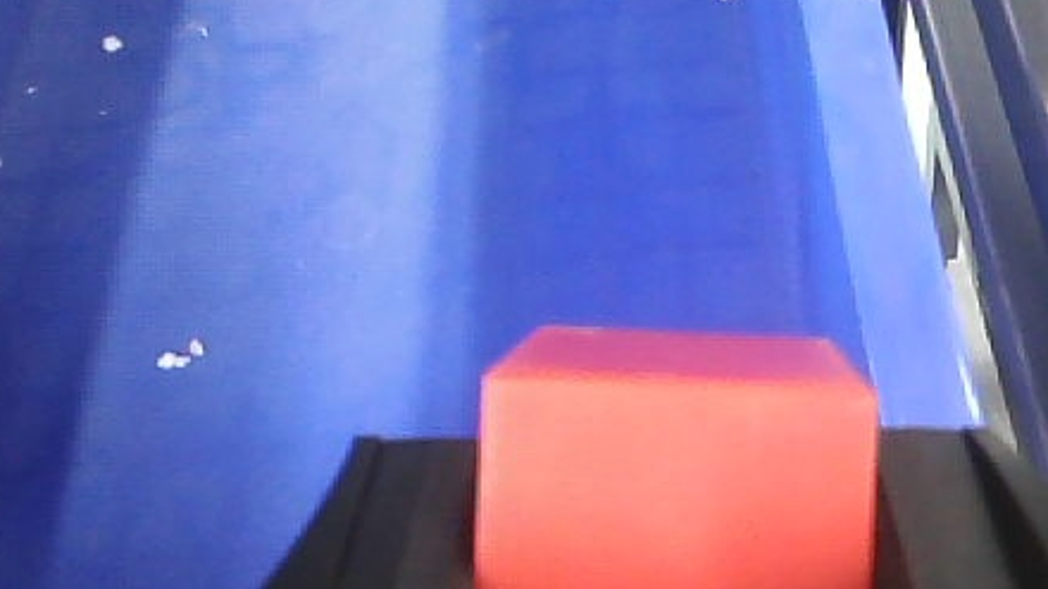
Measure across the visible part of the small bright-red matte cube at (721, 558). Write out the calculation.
Real size ≈ 3.3 cm
Edge pixels: (474, 546), (872, 566)
Apparent size = √((872 − 474)² + (566 − 546)²) = 399 px
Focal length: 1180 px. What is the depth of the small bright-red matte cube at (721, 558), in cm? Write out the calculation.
Depth = focal length × real size ÷ apparent size = 1180 × 3.3 ÷ 399 = 9.8 cm
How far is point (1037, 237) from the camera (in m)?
0.427
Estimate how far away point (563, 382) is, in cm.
9.8
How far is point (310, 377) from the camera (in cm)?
40.5
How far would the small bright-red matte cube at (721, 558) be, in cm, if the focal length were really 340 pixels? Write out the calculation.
Depth = focal length × real size ÷ apparent size = 340 × 3.3 ÷ 399 = 2.8 cm
